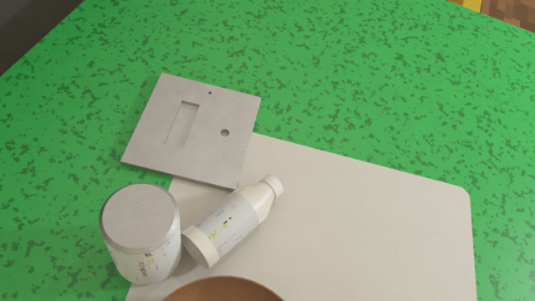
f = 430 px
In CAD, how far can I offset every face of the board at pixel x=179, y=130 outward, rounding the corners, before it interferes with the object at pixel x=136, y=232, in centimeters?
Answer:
~6.6 cm
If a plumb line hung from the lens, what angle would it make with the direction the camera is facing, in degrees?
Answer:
~34 degrees
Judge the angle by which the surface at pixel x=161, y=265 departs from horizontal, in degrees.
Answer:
~90 degrees
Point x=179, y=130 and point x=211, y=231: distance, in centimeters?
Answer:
~17.9 cm
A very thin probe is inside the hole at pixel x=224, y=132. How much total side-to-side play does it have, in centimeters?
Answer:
~1.3 cm
